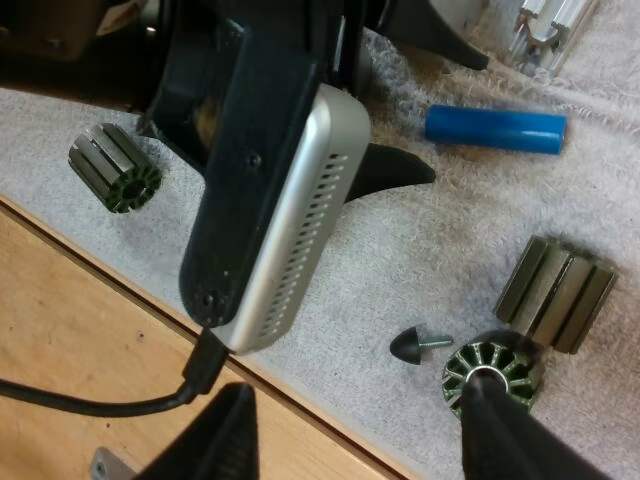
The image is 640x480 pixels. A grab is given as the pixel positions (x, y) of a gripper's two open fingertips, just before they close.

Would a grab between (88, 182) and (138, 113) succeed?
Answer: Yes

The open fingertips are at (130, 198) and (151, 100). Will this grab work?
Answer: No

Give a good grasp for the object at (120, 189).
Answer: [[98, 211], [167, 127]]

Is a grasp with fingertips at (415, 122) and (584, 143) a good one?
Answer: Yes

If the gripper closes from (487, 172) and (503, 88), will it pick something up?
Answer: Yes

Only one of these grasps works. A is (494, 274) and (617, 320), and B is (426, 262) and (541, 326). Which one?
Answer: A

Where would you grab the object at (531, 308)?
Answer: [[494, 261], [623, 324]]

